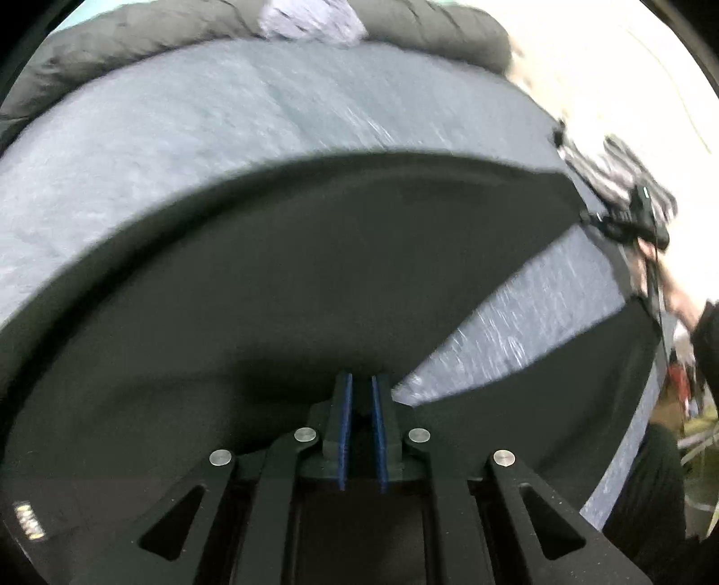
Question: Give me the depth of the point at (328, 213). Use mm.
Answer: 186 millimetres

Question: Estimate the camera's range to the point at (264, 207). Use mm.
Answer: 175 millimetres

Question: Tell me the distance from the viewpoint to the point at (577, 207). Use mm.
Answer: 344 millimetres

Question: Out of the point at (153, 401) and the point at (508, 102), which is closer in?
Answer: the point at (153, 401)

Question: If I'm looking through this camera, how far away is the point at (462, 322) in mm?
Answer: 197 millimetres

